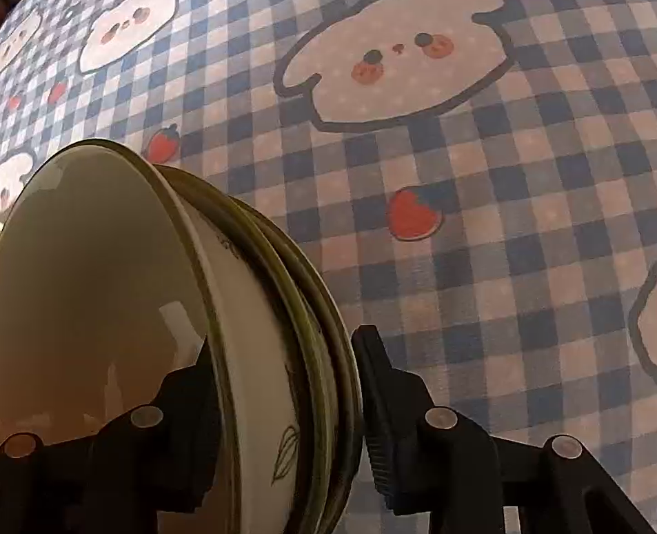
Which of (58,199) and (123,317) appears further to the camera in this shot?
(123,317)

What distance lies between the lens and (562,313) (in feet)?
0.473

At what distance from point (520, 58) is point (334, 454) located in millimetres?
178

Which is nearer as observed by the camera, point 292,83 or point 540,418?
point 540,418

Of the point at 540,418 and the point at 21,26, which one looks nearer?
the point at 540,418

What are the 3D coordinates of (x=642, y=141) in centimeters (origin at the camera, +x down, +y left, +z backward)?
(-5.0, -13.8, -14.1)

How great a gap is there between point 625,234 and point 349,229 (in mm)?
117

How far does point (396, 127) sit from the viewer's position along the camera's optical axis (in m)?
0.178

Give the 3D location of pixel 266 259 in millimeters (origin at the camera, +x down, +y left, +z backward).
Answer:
(-1, 13, -87)

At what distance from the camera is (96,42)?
271 mm

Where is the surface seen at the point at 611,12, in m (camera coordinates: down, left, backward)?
(-0.122, -0.148, -0.151)

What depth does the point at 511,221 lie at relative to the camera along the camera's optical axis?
15.6cm

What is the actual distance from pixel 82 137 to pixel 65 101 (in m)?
0.056

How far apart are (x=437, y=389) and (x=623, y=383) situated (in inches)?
3.00

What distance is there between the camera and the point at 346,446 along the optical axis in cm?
8.7

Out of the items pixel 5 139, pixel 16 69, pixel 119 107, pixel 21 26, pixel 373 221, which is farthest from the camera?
pixel 21 26

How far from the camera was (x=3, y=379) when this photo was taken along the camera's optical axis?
4.44 inches

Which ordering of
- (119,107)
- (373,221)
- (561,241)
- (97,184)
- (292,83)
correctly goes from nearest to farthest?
(97,184) < (561,241) < (373,221) < (292,83) < (119,107)

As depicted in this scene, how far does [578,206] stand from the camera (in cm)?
14.8

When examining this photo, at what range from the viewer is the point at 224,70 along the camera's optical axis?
0.709 feet

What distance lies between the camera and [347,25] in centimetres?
19.6

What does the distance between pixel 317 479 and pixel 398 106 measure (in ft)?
0.512

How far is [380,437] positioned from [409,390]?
0.51 inches
